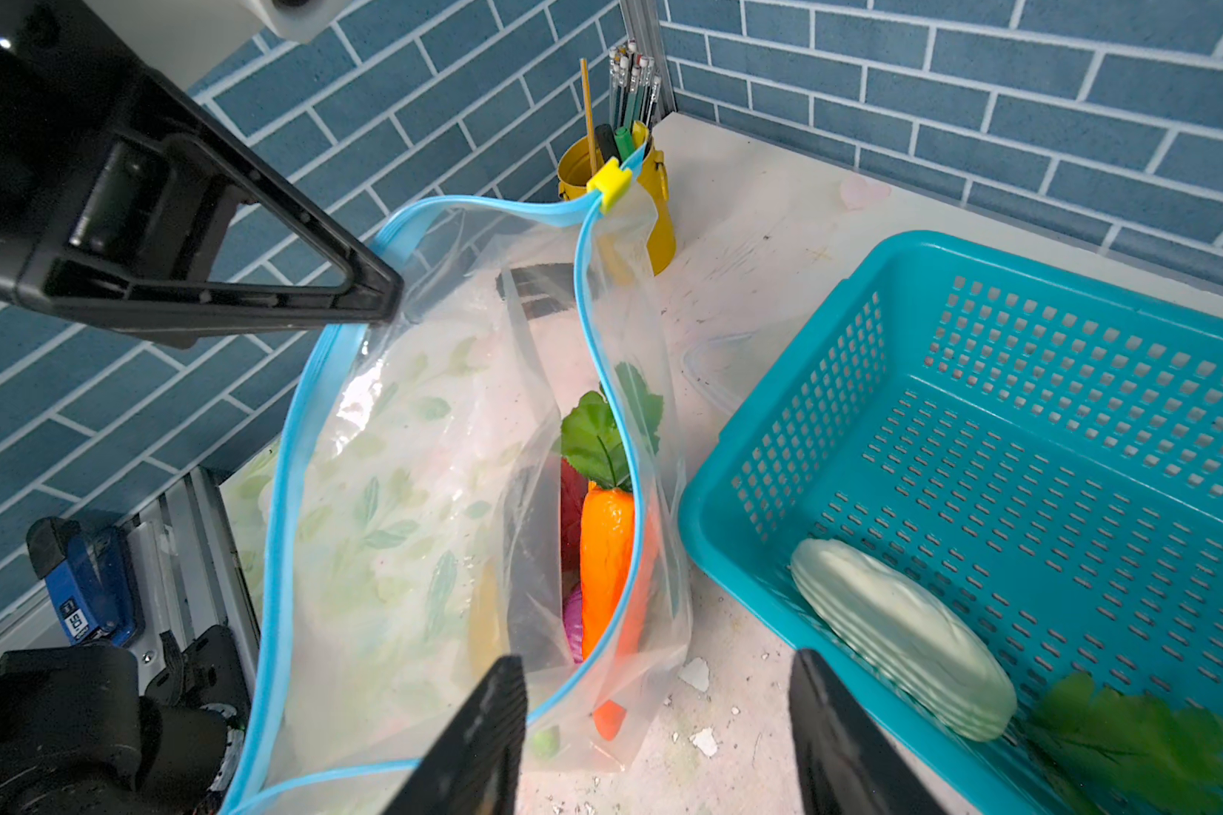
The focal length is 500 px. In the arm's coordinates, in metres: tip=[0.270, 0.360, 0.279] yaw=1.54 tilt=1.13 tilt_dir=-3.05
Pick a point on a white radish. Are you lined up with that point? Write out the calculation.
White radish: at (904, 634)
Spot straight below the gripper: (752, 757)
Error right in the image ≈ 0.093 m
Error up in the image ≈ 0.049 m
Image right, in the arm's axes = (cos(yaw), sin(yaw)) = (cos(1.54), sin(1.54)) = (0.031, 1.000)
Image up, in the arm's axes = (-sin(yaw), cos(yaw)) = (-1.000, 0.031)
Move = error right × image right + error up × image up = 0.093 × (0.031, 1.000) + 0.049 × (-1.000, 0.031) = (-0.046, 0.095) m
Target = tip + move = (0.270, 0.360) + (-0.046, 0.095) = (0.224, 0.455) m
Length of the move = √((-0.046)² + 0.095²) = 0.106 m
Lined up (within 0.02 m)? 0.106 ≥ 0.02, so no
